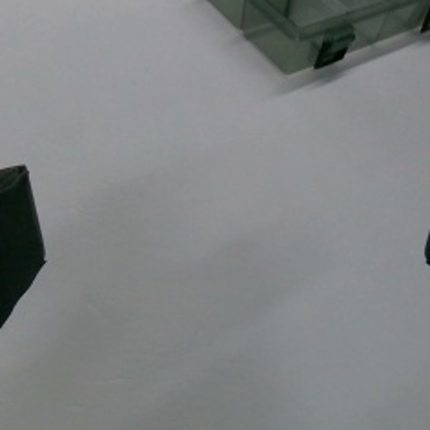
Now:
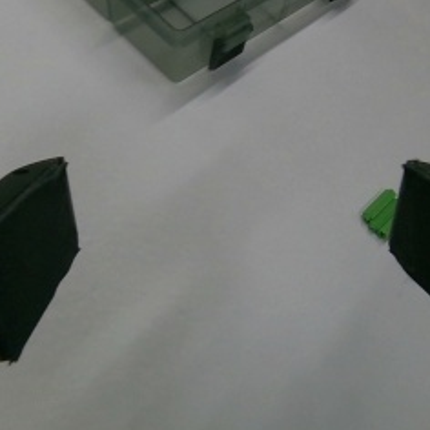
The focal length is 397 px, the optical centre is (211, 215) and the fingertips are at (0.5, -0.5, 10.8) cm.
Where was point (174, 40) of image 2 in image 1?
[294, 35]
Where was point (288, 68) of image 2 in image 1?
[380, 77]
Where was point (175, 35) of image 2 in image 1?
[296, 31]
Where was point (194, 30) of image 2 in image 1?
[310, 29]
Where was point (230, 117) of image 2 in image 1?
[327, 104]
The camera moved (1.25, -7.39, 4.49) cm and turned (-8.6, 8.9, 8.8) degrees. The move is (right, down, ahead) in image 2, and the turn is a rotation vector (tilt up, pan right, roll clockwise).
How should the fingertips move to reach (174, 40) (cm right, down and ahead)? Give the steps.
In image 1: (294, 35)
Lens distortion: small
With the camera's turn undone = (294, 35) rotated by (8.6, -8.9, -8.8) degrees = (201, -46)
Parallax in y = -46 − 40 = -86 px
Pixels from centre = -46 − 215 = -261 px
Depth = (focal length × move down − pixels from centre × move ahead) / parallax = (397 × (-7.39) − (-261) × 4.49) / (-86) = (-2933.83 − (-1171.89)) / (-86) = -1761.94 / (-86) = 20.5 cm
Right of the camera = (x − centre x) × depth / focal length = (174 − 211) × 20.5 / 397 = -1.9 cm
Down from the camera = (y − centre y) × depth / focal length = (40 − 215) × 20.5 / 397 = -9.0 cm
From the fingertips = (right, down, depth) − fingertips = (-1.9, -9.0, 20.5) − (0.5, -0.5, 10.8) = (-2.4, -8.5, 9.7) cm
If I closed now, would that point be between the fingertips? no
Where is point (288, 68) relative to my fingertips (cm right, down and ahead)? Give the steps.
In image 1: (380, 77)
Lens distortion: small
With the camera's turn undone = (380, 77) rotated by (8.6, -8.9, -8.8) degrees = (293, -6)
Parallax in y = -6 − 68 = -74 px
Pixels from centre = -6 − 215 = -221 px
Depth = (focal length × move down − pixels from centre × move ahead) / parallax = (397 × (-7.39) − (-221) × 4.49) / (-74) = (-2933.83 − (-992.29)) / (-74) = -1941.54 / (-74) = 26.2 cm
Right of the camera = (x − centre x) × depth / focal length = (288 − 211) × 26.2 / 397 = 5.1 cm
Down from the camera = (y − centre y) × depth / focal length = (68 − 215) × 26.2 / 397 = -9.7 cm
From the fingertips = (right, down, depth) − fingertips = (5.1, -9.7, 26.2) − (0.5, -0.5, 10.8) = (4.6, -9.2, 15.4) cm
If I closed now, would that point be between the fingertips? no
